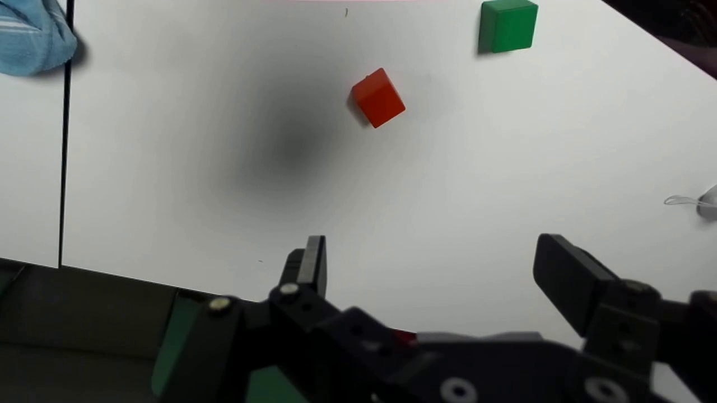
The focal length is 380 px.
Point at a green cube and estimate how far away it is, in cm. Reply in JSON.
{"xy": [510, 26], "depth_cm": 46.2}
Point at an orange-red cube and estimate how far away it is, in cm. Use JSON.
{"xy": [379, 99], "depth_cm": 50.0}
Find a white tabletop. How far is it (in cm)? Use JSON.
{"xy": [476, 168], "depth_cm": 64.9}
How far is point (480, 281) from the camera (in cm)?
84.3
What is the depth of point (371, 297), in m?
0.841
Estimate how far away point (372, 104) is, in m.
0.504
